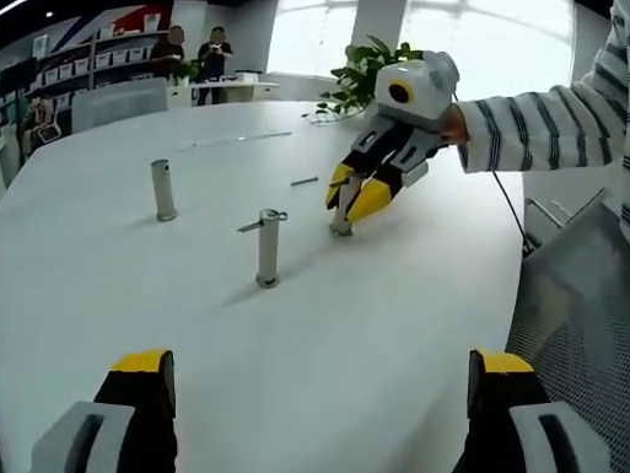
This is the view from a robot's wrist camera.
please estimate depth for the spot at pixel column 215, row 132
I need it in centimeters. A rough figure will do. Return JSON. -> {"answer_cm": 57}
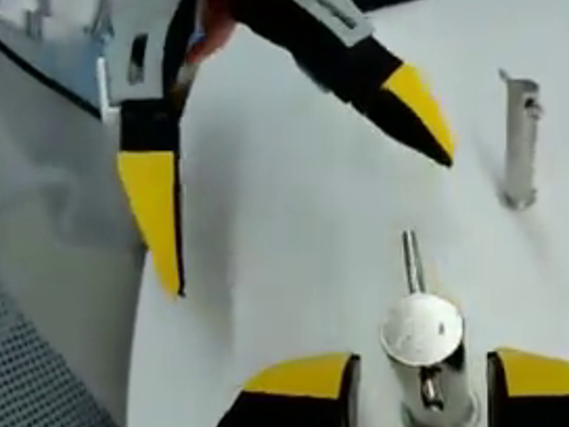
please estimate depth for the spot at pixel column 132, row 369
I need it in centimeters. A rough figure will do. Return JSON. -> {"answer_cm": 19}
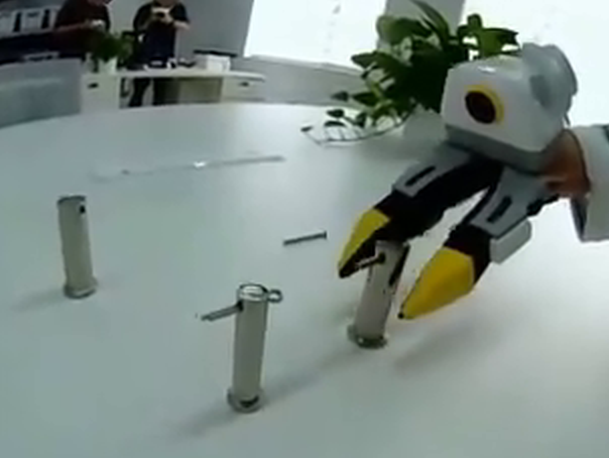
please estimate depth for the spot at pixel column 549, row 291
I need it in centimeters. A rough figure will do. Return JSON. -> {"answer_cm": 40}
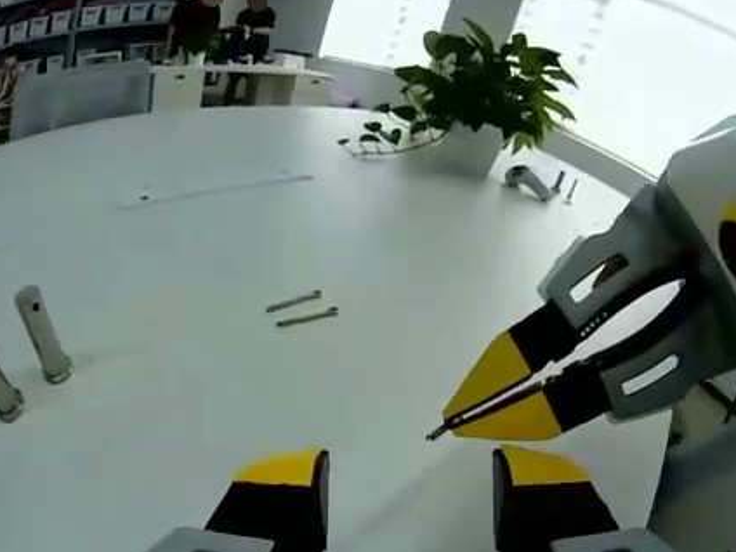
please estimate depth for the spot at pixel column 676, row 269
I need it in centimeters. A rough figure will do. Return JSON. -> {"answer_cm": 10}
